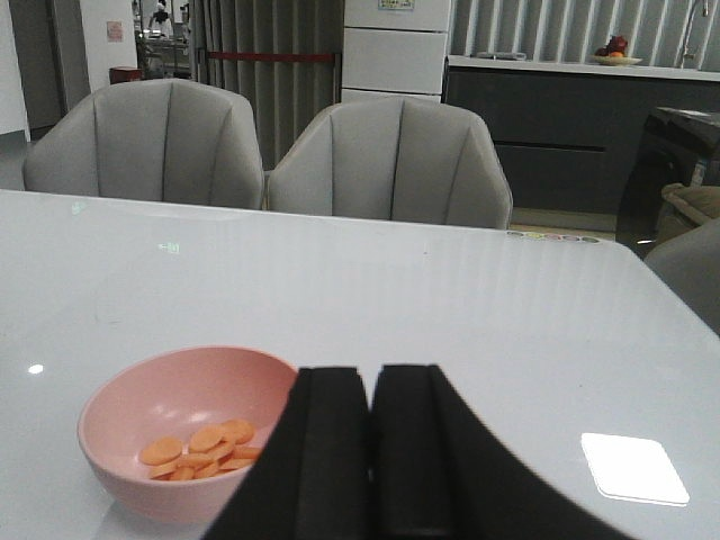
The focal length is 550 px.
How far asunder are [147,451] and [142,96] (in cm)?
95.4

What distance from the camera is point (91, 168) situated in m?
1.129

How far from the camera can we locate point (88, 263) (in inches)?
26.16

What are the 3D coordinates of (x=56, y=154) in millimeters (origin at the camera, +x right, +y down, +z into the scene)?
(-599, -202, 1083)

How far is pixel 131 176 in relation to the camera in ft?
3.789

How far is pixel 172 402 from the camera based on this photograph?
0.403 m

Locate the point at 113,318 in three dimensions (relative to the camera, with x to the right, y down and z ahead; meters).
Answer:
(-0.247, 0.059, 0.545)

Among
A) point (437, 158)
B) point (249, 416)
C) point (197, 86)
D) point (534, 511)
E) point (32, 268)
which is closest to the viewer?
point (534, 511)

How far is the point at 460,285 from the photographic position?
2.170 feet

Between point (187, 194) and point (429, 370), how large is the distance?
112.2 cm

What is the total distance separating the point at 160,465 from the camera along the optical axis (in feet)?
1.194

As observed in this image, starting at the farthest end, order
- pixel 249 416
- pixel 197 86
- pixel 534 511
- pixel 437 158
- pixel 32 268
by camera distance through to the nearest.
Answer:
pixel 197 86
pixel 437 158
pixel 32 268
pixel 249 416
pixel 534 511

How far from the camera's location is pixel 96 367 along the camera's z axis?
46.8 centimetres

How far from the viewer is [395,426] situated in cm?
9.6

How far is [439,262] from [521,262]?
4.39 inches

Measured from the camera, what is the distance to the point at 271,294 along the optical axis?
61.3 centimetres

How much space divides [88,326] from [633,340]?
1.754ft

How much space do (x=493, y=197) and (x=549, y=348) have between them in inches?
19.94

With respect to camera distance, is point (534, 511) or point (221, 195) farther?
point (221, 195)

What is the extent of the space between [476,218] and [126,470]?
2.593ft

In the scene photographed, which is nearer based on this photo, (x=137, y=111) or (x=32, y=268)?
(x=32, y=268)

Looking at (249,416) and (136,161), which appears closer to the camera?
(249,416)

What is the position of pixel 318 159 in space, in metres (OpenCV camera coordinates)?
(-0.091, -0.198, 1.097)
